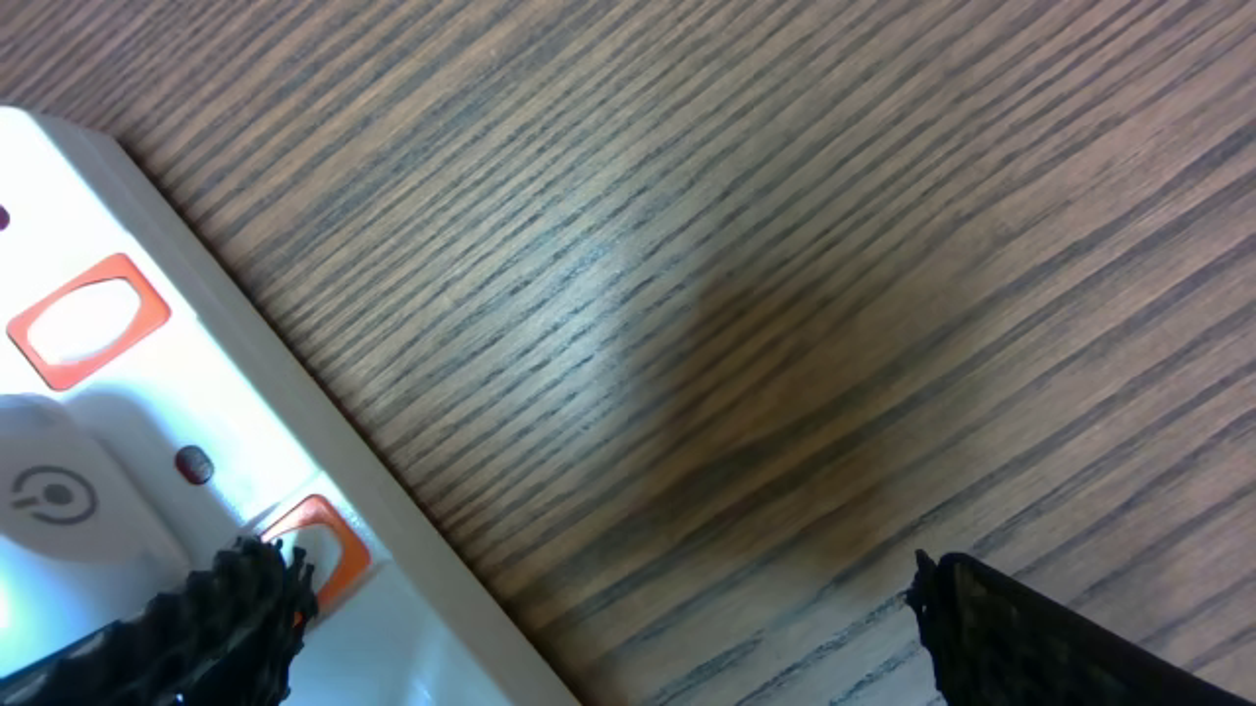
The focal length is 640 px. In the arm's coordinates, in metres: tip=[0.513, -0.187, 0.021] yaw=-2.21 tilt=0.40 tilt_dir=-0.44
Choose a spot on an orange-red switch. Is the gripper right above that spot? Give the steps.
Orange-red switch: pixel (314, 550)
Spot straight below the gripper: (634, 525)
Gap right in the picture ≈ -0.053 m
Gap up in the picture ≈ 0.001 m
Picture right, in the arm's axes = (cos(yaw), sin(yaw)) = (cos(-2.21), sin(-2.21)) = (-0.597, -0.803)
Picture up, in the arm's axes = (-sin(yaw), cos(yaw)) = (0.803, -0.597)
Move = gap right × picture right + gap up × picture up = -0.053 × (-0.597, -0.803) + 0.001 × (0.803, -0.597) = (0.032, 0.042) m
Target = tip + move = (0.513, -0.187) + (0.032, 0.042) = (0.545, -0.145) m
Length of the move = √(0.032² + 0.042²) = 0.053 m
Lined up (within 0.02 m)? 0.053 ≥ 0.02, so no
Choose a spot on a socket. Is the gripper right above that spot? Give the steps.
Socket: pixel (118, 512)
Spot straight below the gripper: (634, 525)
Gap right in the picture ≈ -0.070 m
Gap up in the picture ≈ 0.013 m
Picture right, in the arm's axes = (cos(yaw), sin(yaw)) = (cos(-2.21), sin(-2.21)) = (-0.597, -0.803)
Picture up, in the arm's axes = (-sin(yaw), cos(yaw)) = (0.803, -0.597)
Move = gap right × picture right + gap up × picture up = -0.070 × (-0.597, -0.803) + 0.013 × (0.803, -0.597) = (0.052, 0.048) m
Target = tip + move = (0.513, -0.187) + (0.052, 0.048) = (0.565, -0.139) m
Length of the move = √(0.052² + 0.048²) = 0.071 m
Lined up (within 0.02 m)? 0.071 ≥ 0.02, so no
